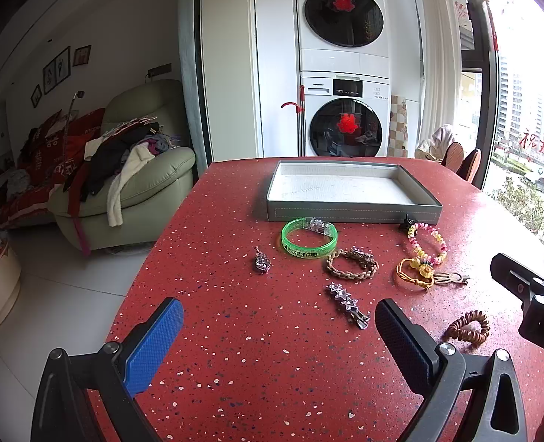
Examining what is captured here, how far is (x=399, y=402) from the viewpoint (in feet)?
0.37

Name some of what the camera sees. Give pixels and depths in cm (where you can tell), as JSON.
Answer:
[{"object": "brown spiral hair tie", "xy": [468, 327]}, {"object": "green armchair", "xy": [138, 187], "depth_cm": 92.4}, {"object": "yellow cord bracelet", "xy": [415, 273]}, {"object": "braided brown bracelet", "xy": [352, 264]}, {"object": "star hair clip", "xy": [347, 304], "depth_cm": 19.7}, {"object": "green bangle", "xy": [309, 238]}]

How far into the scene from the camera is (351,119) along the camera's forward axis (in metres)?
1.30

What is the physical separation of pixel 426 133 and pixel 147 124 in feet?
5.63

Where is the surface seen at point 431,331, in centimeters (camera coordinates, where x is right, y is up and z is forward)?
(15.4, -10.4, 16.2)

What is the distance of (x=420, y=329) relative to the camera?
0.07m

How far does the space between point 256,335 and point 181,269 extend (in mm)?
137

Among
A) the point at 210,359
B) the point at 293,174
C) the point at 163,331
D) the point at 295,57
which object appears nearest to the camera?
the point at 163,331

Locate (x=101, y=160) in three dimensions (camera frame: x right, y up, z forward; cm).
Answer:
(-84.7, 31.5, 88.3)

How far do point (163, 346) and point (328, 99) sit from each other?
4.853 feet

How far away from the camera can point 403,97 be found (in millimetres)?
1235

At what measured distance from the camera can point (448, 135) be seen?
89.8 cm

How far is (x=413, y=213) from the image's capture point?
307mm

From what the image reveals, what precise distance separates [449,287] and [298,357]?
0.20 metres

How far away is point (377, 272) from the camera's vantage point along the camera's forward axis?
0.24 metres

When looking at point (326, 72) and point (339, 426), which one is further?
point (326, 72)

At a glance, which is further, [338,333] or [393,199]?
[393,199]

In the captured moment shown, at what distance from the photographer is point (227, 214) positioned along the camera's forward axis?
1.261ft
